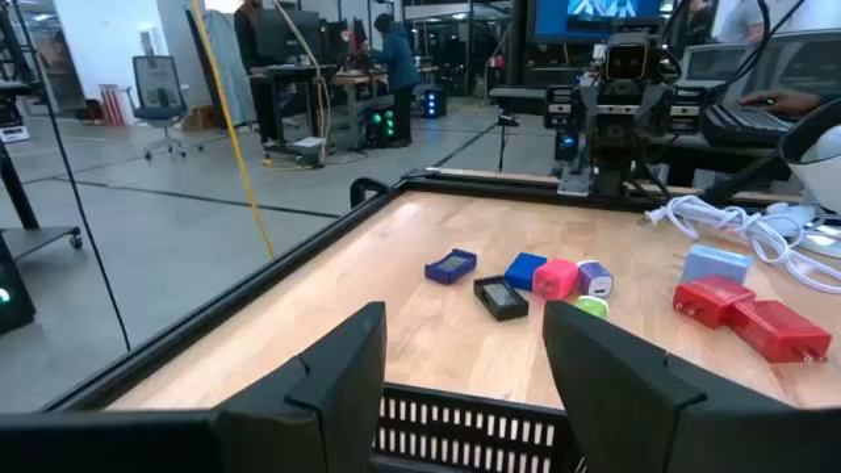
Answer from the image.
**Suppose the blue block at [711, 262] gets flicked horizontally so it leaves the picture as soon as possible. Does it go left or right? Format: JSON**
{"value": "right"}

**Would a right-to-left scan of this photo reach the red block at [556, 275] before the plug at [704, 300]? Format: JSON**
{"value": "no"}

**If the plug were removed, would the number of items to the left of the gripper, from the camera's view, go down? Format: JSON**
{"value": "no"}

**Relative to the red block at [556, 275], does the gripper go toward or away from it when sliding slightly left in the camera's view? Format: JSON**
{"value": "away from"}

